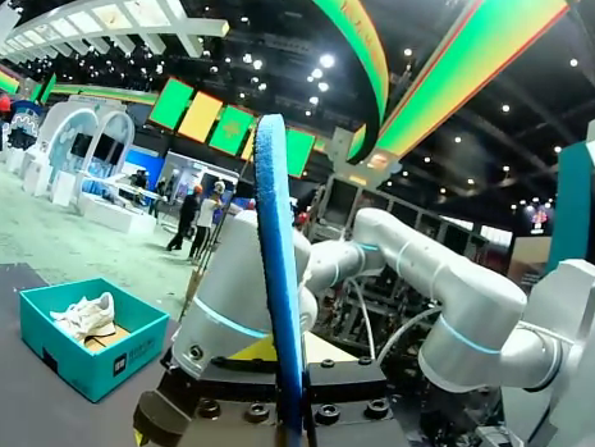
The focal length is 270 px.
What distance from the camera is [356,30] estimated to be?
3.550 meters

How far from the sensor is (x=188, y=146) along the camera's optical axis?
22.755 feet

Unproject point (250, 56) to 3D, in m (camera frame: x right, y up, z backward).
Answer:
(-1.133, 3.919, -5.453)

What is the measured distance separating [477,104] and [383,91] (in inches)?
78.45

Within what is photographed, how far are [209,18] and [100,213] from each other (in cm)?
472.2

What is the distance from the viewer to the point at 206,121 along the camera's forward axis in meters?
6.673

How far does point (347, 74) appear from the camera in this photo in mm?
5017

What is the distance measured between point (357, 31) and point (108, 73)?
807.5 cm

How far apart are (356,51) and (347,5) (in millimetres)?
877

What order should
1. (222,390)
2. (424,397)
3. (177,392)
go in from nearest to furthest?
(222,390)
(177,392)
(424,397)

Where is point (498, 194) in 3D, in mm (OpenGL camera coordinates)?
(5608, 894, -6048)

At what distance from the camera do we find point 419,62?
4.136 m

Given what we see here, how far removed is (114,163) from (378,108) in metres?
6.304

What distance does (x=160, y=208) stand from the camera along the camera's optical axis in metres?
6.612

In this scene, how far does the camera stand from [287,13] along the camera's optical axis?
393.4 cm

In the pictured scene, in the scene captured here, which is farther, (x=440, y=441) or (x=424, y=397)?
(x=424, y=397)

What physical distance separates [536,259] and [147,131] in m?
11.124

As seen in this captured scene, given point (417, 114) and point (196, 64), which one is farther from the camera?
point (196, 64)

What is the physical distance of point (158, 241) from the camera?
556.0 centimetres

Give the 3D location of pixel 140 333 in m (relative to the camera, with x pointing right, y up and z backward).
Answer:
(-0.399, -0.271, -0.558)

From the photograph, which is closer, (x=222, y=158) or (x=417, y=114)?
(x=417, y=114)

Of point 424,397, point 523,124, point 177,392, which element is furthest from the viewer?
point 523,124

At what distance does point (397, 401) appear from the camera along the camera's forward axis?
2.175 metres
